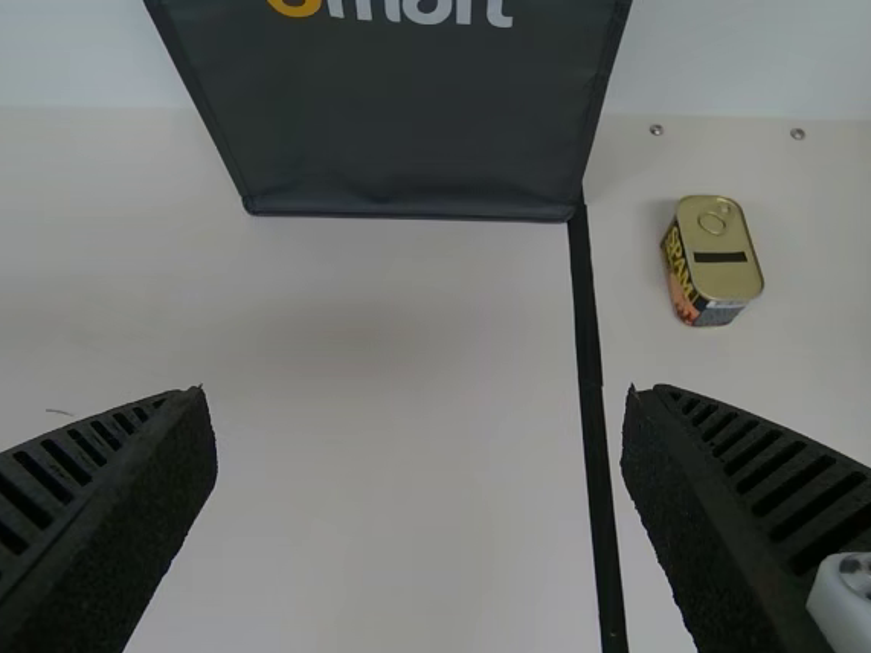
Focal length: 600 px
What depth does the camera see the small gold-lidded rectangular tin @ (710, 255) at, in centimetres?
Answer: About 46.5cm
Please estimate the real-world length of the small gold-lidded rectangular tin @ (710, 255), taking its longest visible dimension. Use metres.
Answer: About 0.109m
